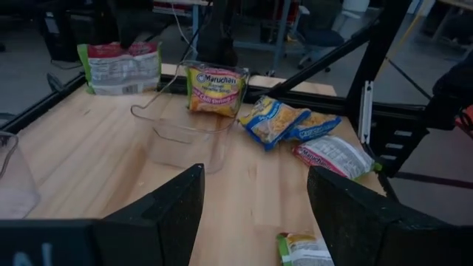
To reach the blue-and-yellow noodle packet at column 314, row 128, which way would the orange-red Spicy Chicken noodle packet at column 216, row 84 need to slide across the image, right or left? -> right
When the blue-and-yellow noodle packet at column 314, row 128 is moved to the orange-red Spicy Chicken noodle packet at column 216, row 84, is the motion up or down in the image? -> up
